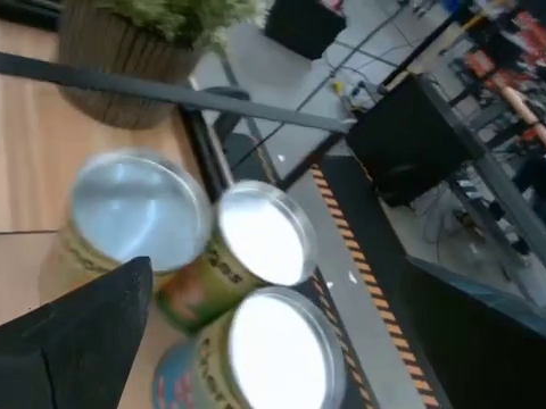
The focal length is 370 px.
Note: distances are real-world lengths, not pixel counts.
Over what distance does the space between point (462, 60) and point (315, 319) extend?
346.9 cm

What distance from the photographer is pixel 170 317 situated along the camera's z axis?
0.252 metres

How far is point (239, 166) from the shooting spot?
1691 mm

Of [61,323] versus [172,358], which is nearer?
[61,323]

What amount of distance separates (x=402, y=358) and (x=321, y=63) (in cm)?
216.2

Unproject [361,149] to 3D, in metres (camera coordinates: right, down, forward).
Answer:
(0.538, -0.339, 2.301)

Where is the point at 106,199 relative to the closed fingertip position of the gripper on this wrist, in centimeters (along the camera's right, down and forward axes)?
(-8.1, -2.1, 5.7)

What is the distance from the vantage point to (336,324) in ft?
4.972

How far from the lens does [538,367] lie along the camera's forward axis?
6.5 cm

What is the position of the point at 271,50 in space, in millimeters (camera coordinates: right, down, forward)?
(-14, -1046, 2498)

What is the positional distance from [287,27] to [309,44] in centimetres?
22.5

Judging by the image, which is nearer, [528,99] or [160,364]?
[160,364]

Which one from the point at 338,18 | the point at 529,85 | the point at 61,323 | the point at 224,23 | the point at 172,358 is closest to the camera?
the point at 61,323

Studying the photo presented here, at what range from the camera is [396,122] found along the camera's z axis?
2126 mm

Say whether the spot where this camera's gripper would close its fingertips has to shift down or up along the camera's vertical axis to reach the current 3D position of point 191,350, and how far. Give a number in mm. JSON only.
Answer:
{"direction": "down", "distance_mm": 60}

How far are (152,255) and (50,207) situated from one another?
178 mm

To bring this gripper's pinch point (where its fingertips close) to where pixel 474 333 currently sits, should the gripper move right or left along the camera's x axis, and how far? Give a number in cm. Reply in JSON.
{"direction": "right", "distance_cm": 3.9}

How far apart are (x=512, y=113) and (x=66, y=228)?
8.617ft

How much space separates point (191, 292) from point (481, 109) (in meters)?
2.548

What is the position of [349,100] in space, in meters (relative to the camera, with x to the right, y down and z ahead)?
(0.546, -0.745, 2.673)

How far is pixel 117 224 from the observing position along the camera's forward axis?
163 millimetres

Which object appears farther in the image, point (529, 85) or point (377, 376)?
point (529, 85)

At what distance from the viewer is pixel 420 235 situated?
2.300 metres

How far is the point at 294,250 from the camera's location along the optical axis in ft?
0.730

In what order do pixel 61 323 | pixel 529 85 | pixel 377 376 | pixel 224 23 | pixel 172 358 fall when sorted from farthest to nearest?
pixel 529 85 → pixel 377 376 → pixel 224 23 → pixel 172 358 → pixel 61 323

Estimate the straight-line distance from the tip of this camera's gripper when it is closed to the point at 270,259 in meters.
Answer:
0.098

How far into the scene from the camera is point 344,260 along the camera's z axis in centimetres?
175.5
